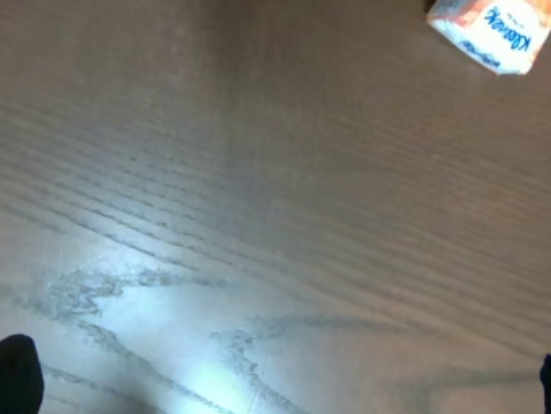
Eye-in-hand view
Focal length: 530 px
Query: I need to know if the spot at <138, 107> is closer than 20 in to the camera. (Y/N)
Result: Y.
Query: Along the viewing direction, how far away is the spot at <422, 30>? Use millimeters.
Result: 271 mm, roughly.
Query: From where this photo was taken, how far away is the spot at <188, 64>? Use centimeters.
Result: 26.4 cm.
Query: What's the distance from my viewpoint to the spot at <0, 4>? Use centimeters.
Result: The spot at <0, 4> sits about 25.0 cm away.
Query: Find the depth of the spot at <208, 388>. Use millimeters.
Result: Close to 302 mm.
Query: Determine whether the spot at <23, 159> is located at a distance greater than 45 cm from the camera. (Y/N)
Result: N.
